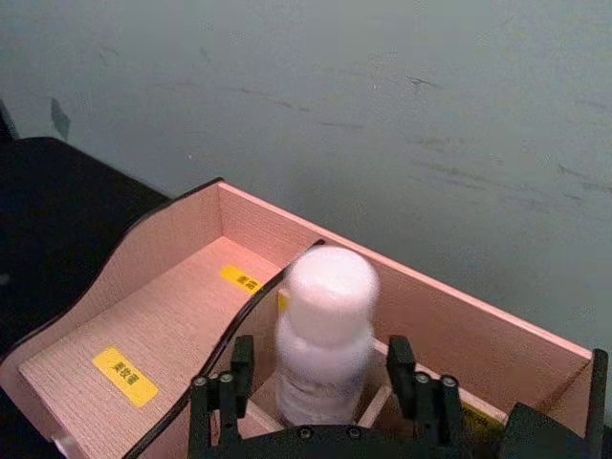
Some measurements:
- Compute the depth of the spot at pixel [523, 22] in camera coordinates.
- 21.7 centimeters
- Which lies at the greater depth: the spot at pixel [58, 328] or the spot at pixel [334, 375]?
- the spot at pixel [58, 328]
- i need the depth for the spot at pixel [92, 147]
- 62.7 centimeters
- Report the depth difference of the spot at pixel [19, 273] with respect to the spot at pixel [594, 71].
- 19.9 centimeters
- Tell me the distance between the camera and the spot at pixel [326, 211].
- 38.4 centimeters
